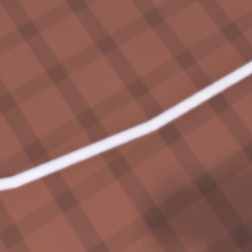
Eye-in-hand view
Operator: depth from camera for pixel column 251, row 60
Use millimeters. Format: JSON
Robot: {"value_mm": 222}
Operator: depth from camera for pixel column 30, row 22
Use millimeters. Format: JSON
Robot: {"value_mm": 233}
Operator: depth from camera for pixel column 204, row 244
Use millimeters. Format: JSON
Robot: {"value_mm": 197}
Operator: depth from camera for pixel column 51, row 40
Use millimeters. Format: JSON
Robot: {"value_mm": 229}
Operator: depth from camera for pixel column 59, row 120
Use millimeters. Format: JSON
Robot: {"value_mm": 217}
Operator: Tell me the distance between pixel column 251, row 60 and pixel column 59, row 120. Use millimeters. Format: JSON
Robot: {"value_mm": 86}
